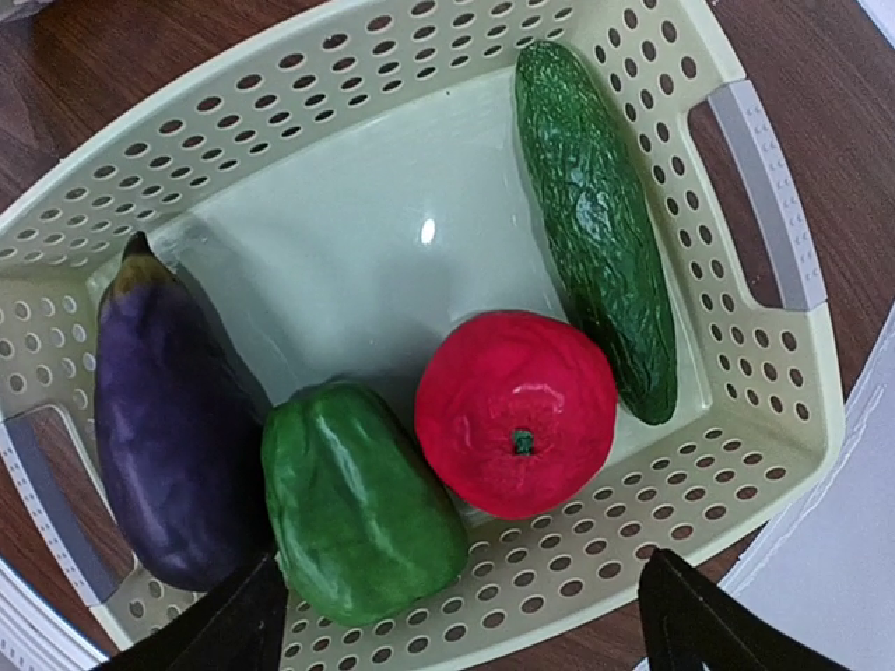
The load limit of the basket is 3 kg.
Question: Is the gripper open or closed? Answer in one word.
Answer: Open

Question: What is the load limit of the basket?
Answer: The load limit of the basket is 3 kg.

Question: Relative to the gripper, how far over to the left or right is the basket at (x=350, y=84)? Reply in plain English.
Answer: My estimate is 0.040 metres left.

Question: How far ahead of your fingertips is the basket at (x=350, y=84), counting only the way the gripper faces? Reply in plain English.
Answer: 0.114 metres more.

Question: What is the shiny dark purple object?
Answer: An eggplant

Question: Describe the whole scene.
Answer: A cream plastic basket with perforated sides and grey handles sits on a dark wood-look surface. Inside it are an eggplant, a green bell pepper, a red tomato and a cucumber, which may be toy versions. Two black gripper fingers show at the bottom edge of the view.

